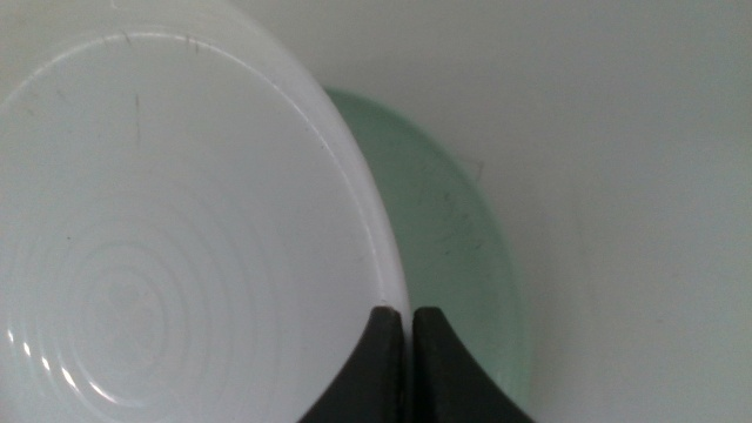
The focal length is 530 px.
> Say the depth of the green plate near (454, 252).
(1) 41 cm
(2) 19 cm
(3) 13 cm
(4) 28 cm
(2) 19 cm
